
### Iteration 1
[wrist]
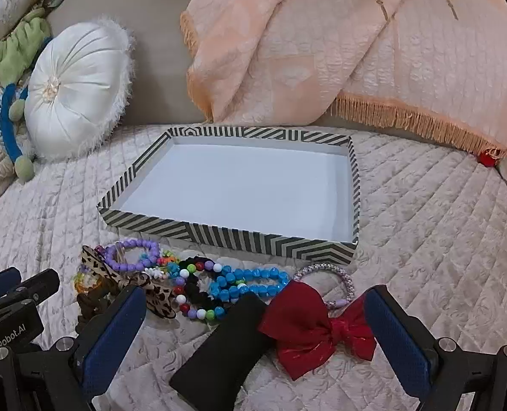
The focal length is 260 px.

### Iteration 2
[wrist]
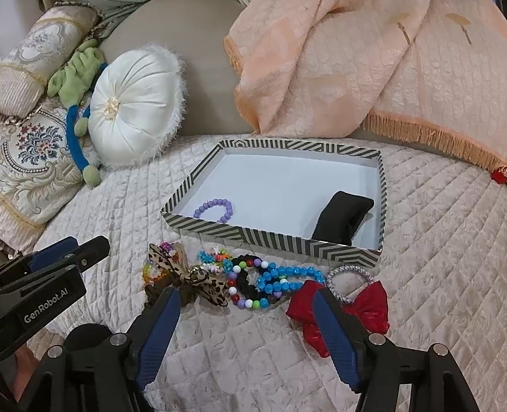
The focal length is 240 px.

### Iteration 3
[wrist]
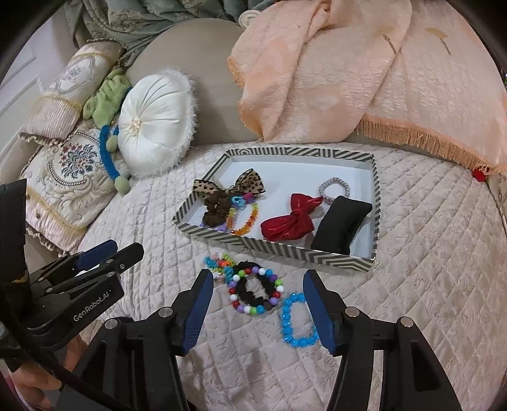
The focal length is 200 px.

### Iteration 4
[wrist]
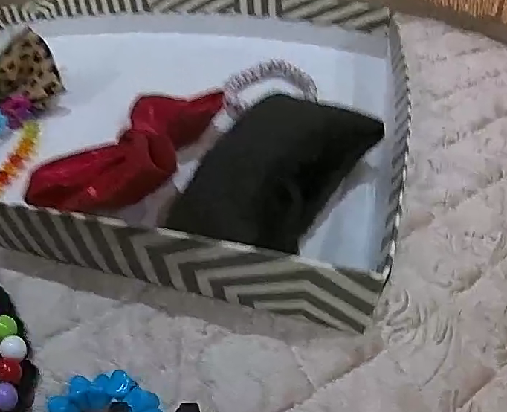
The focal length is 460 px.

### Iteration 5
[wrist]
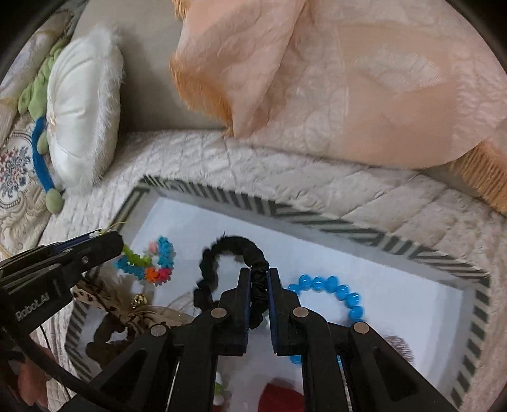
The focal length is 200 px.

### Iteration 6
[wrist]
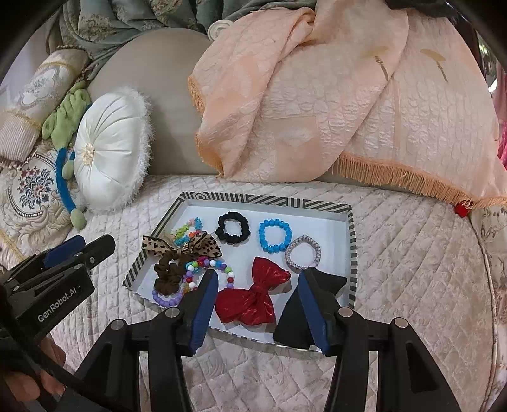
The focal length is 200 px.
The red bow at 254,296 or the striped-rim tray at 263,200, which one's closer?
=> the red bow
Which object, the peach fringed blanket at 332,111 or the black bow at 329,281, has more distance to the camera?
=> the peach fringed blanket
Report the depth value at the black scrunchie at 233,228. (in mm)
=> ~345mm
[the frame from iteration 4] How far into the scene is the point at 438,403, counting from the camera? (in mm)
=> ~142mm
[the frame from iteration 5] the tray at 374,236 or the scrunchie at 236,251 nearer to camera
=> the tray
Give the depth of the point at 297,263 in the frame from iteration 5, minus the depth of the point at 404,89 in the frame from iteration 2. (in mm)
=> -220mm
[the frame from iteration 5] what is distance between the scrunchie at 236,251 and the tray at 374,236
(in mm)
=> ~96mm
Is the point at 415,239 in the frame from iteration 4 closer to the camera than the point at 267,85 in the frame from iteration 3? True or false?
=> true
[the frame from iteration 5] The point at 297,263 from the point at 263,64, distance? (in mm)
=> ~173mm
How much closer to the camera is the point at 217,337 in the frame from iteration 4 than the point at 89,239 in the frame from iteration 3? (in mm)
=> 324mm
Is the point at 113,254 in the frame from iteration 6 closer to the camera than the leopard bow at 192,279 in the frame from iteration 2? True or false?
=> false
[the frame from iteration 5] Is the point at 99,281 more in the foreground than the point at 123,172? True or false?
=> true
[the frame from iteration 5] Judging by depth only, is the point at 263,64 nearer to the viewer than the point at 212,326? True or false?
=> false
